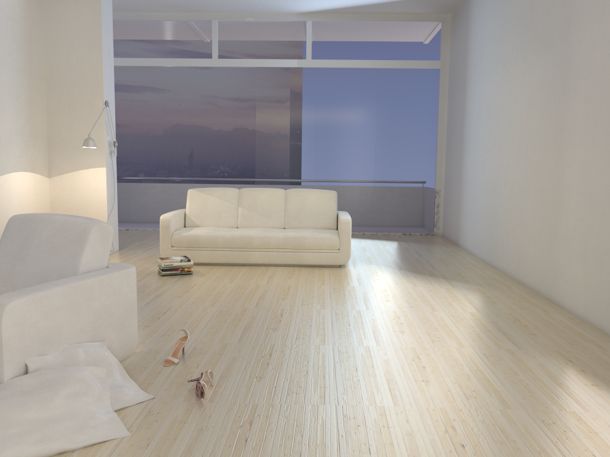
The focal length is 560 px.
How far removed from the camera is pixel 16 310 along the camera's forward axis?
2.33m

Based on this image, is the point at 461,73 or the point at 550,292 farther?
the point at 461,73

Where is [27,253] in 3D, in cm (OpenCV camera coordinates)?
(-148, 13, 298)

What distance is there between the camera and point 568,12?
15.0 feet

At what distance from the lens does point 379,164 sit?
9247 mm

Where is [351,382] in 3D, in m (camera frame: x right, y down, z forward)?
(0.24, 0.82, 2.94)

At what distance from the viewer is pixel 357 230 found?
30.8 feet

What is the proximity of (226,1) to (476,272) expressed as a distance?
17.9 feet

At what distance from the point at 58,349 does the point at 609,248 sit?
3522 millimetres

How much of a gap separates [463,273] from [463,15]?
165 inches

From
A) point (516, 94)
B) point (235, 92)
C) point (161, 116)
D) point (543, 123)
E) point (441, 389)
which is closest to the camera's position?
point (441, 389)

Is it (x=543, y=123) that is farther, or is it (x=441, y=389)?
(x=543, y=123)

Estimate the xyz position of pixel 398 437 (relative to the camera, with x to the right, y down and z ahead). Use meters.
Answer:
(0.39, 0.89, 2.34)

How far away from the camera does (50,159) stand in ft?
22.3

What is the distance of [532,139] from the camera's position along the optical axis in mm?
5327

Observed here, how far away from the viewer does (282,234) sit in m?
6.28

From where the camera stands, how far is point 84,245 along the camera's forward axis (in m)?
2.89

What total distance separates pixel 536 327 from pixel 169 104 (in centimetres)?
1175

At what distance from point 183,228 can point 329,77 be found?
155 inches

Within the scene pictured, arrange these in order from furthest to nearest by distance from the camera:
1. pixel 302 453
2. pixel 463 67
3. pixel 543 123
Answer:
pixel 463 67 → pixel 543 123 → pixel 302 453

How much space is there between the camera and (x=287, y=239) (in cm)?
623

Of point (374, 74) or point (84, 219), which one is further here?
point (374, 74)

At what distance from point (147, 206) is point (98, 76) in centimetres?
418
